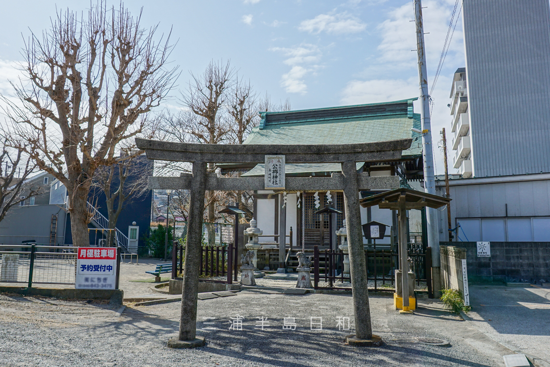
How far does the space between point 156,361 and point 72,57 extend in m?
9.17

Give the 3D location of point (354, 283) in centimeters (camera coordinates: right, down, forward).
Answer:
(128, 160, 580)

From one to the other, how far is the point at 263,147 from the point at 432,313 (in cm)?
553

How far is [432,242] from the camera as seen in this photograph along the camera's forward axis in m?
9.90

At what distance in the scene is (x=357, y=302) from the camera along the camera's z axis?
576 centimetres

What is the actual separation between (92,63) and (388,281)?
1205cm

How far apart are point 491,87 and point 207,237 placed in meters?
25.0

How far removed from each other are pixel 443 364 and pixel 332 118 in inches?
658

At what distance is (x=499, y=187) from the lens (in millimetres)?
17062

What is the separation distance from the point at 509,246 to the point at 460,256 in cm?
609

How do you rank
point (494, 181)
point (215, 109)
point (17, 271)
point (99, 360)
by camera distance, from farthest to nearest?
point (215, 109) > point (494, 181) > point (17, 271) > point (99, 360)

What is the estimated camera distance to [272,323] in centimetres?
721

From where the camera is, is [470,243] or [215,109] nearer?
[470,243]

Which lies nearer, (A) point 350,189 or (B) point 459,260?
(A) point 350,189

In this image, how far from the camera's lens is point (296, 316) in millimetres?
7793

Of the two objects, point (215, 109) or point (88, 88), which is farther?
point (215, 109)

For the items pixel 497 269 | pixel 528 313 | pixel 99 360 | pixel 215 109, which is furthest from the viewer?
pixel 215 109

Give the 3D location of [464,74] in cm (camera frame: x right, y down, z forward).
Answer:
(1999, -1147, 3841)

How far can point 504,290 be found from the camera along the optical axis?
36.3ft

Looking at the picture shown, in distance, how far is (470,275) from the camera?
12984 millimetres

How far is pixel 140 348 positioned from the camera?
557 centimetres

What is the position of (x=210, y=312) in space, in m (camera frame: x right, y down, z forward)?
(-1.45, 2.87, 8.12)

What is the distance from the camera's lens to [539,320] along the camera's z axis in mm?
7336
